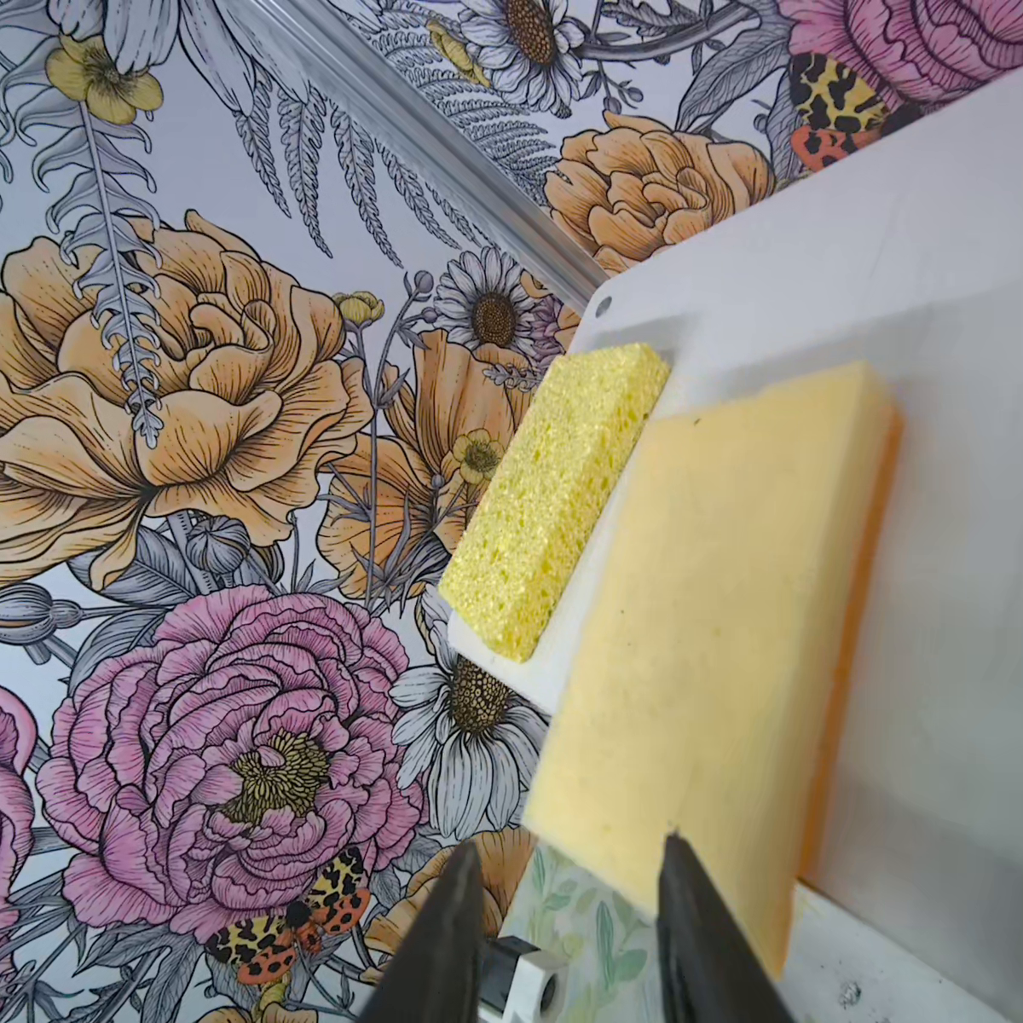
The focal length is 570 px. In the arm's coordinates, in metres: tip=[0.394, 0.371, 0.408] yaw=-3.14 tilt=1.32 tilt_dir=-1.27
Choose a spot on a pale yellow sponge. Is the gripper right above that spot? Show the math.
Pale yellow sponge: pixel (530, 527)
Going straight down, the gripper lands at: (733, 910)
Error right in the picture ≈ -0.054 m
Error up in the picture ≈ 0.127 m
Picture right, in the arm's axes = (cos(yaw), sin(yaw)) = (cos(-3.14), sin(-3.14)) = (-1.000, -0.002)
Picture up, in the arm's axes = (-sin(yaw), cos(yaw)) = (0.002, -1.000)
Move = error right * picture right + error up * picture up = -0.054 * (-1.000, -0.002) + 0.127 * (0.002, -1.000) = (0.054, -0.127) m
Goal = tip + move = (0.394, 0.371) + (0.054, -0.127) = (0.448, 0.244) m
Length of the move = sqrt(0.054^2 + (-0.127)^2) = 0.138 m
Lined up (within 0.02 m)? 0.138 >= 0.02, so no
